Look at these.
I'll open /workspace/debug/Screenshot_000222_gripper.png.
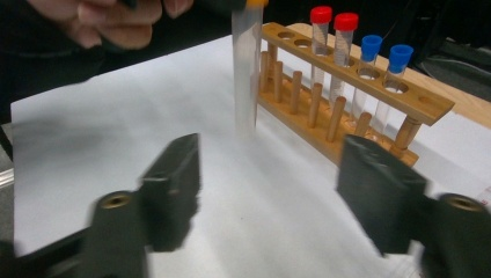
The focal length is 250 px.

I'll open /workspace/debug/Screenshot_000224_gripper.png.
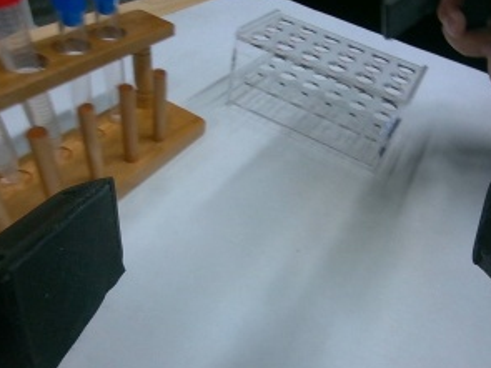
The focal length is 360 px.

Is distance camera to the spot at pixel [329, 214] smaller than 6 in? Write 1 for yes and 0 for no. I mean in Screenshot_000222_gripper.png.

0

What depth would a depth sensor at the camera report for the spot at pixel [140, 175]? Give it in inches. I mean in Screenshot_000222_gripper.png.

11.0

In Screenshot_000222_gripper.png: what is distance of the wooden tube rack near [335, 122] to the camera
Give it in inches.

10.3

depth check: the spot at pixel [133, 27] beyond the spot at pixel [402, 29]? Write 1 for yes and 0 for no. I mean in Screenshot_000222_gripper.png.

0

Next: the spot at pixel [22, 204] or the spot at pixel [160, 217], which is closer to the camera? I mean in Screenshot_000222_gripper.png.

spot at pixel [160, 217]

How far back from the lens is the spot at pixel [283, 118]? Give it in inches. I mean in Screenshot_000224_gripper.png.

13.6

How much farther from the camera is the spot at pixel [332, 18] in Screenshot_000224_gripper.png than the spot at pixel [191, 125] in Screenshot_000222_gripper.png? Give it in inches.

9.1

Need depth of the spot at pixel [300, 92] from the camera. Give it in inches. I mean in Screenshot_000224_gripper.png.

13.4

